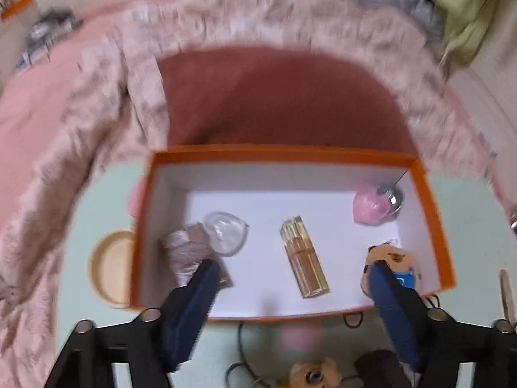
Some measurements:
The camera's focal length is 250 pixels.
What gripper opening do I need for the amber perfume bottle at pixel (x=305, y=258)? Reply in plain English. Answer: Close to 1.0 inches.
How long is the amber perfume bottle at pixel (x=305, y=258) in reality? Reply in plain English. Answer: It measures roughly 3.0 inches.
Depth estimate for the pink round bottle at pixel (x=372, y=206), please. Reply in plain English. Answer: That's 9.6 inches.
